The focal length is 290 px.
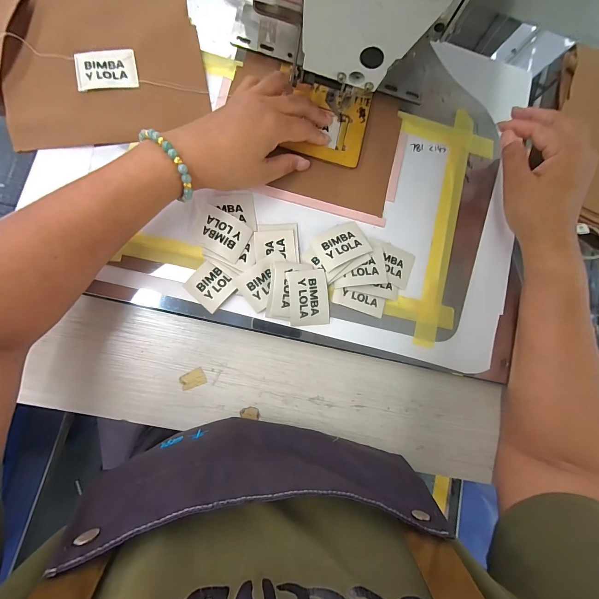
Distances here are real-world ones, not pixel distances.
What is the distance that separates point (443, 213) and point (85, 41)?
424 mm

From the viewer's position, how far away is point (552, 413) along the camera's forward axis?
0.283m

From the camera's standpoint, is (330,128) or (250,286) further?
(330,128)

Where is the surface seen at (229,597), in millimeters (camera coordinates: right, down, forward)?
(-38, 162, 160)

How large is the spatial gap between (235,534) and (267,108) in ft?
1.057

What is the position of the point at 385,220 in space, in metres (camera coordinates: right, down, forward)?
(0.095, -0.087, 0.326)

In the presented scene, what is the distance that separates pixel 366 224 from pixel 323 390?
0.617ft

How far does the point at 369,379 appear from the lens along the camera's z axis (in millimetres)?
326

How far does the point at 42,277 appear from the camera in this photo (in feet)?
0.682

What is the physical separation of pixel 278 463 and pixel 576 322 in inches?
11.78

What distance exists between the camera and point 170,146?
23.1 cm

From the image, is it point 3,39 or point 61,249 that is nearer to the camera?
point 61,249

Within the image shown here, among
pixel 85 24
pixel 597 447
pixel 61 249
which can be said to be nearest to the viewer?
pixel 61 249

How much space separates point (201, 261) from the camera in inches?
11.67

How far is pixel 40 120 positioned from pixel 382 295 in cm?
37.9

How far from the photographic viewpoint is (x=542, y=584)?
20.7cm

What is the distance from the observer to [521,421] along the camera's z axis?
29.7cm

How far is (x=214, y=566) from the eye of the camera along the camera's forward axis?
16.8 cm

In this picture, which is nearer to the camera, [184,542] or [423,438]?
[184,542]

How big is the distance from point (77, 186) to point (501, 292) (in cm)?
41.9

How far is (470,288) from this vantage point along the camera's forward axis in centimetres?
33.2

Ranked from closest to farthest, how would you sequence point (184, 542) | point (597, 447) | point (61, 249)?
point (184, 542) < point (61, 249) < point (597, 447)

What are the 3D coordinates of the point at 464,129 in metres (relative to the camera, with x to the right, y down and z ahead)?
(0.196, -0.202, 0.351)
